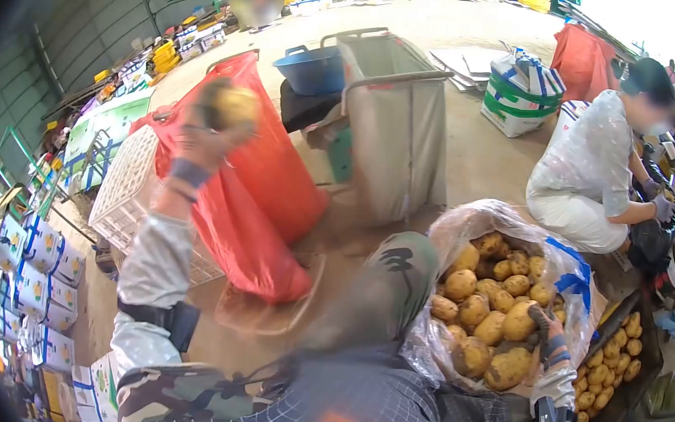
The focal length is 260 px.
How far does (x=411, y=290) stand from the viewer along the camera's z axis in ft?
1.475

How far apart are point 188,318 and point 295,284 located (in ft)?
2.106

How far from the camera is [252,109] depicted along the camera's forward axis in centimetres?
30.2

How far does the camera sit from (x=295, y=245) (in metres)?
1.064

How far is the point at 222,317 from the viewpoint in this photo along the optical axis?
0.886 meters

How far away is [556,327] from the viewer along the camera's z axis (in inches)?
12.96

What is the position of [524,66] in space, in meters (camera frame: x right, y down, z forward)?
(0.989, -0.786, 0.939)

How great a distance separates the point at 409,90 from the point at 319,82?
0.474 meters

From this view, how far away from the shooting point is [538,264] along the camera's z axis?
0.605 meters

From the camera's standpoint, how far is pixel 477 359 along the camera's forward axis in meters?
0.413

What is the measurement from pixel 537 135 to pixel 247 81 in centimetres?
156.7

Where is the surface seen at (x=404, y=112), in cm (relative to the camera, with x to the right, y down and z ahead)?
(14.0, -21.0, 50.7)

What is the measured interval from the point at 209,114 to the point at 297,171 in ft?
1.873

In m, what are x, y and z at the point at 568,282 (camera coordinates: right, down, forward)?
(0.572, 0.183, 0.424)

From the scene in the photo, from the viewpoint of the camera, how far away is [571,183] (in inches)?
23.99

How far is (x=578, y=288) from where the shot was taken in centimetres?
40.6
